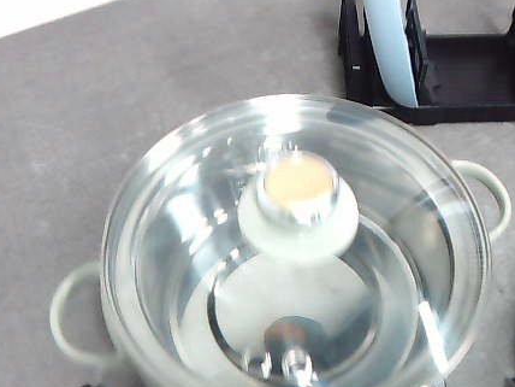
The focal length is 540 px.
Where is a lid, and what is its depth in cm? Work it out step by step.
Pixel: (296, 247)
Endpoints: (106, 231), (482, 288)
Apparent size = sqrt((482 - 106)**2 + (288 - 231)**2) = 380 px
True size ~ 23.9 cm
Distance = focal length * true size / apparent size = 540 * 23.9 / 380 = 34.0 cm
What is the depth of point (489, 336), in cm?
47.0
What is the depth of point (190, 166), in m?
0.383
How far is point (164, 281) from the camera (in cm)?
39.6
